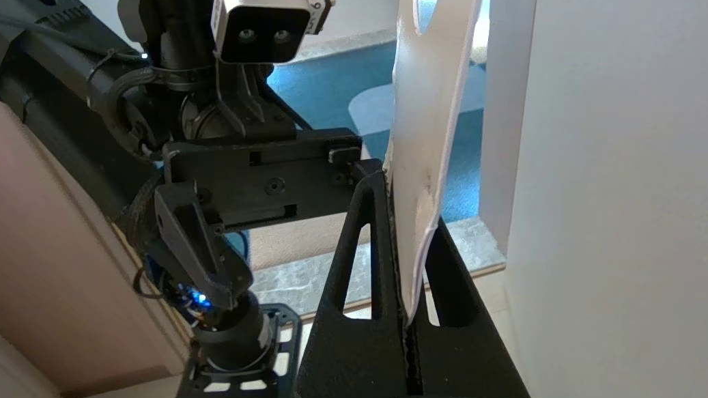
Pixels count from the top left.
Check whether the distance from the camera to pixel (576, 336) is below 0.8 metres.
yes
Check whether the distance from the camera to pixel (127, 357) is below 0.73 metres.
no
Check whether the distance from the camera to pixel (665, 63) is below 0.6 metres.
yes
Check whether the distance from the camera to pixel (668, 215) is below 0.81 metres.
yes
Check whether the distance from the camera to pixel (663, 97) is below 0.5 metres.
yes
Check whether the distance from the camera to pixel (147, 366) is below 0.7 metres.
no
